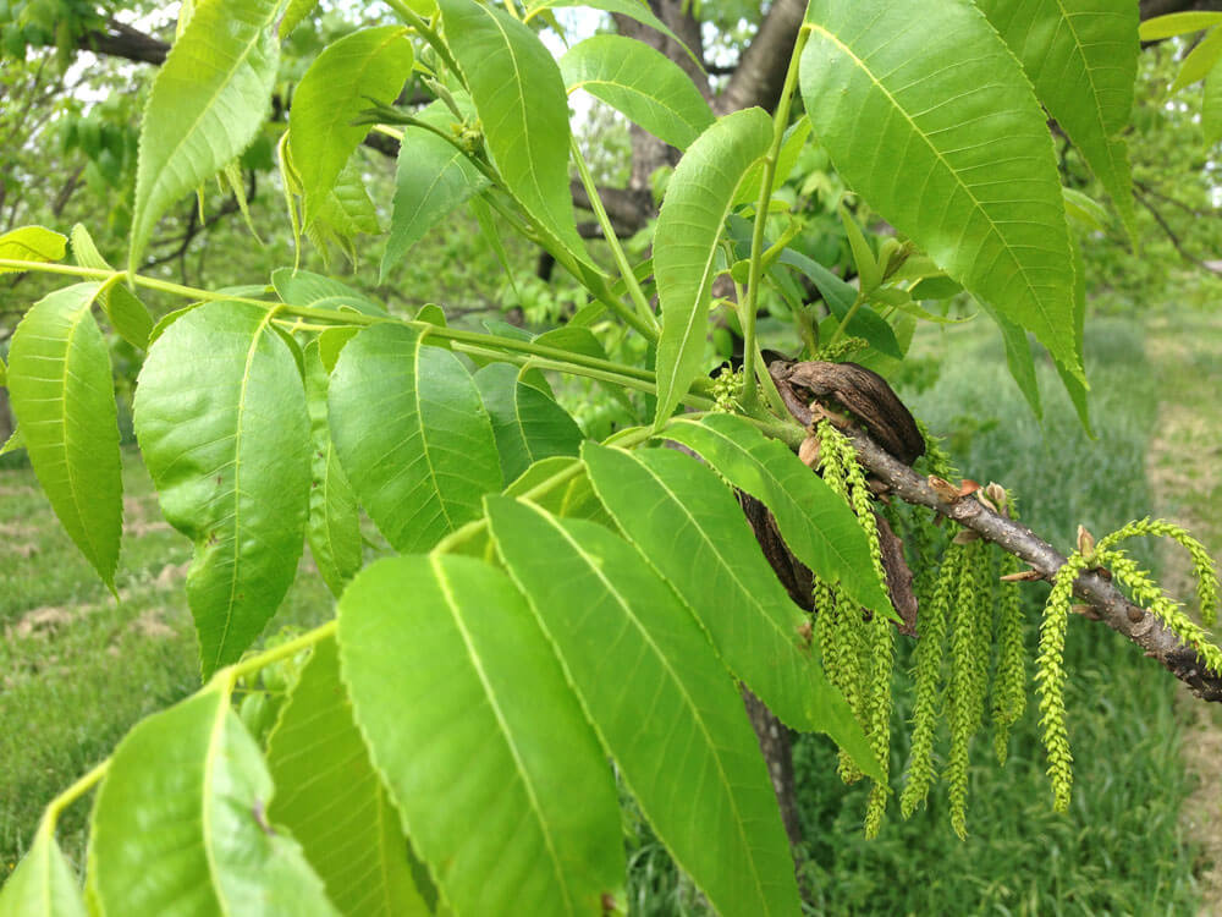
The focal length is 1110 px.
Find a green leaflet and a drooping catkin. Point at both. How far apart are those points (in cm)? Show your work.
Green leaflet: at (229, 462), depth ≈ 26.2 cm
Drooping catkin: at (1007, 659), depth ≈ 29.7 cm
Offset across the image ≈ 20.3 cm
Depth offset = 29.7 - 26.2 = 3.5 cm
Total distance = √(offset across the image² + depth offset²) = √(20.3² + 3.5²) = 20.6 cm
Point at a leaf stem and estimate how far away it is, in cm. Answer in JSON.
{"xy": [763, 224], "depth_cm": 26.4}
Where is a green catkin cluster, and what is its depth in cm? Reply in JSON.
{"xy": [859, 629], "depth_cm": 27.1}
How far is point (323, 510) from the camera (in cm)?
30.1
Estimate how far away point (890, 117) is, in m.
0.229
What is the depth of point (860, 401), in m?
0.292
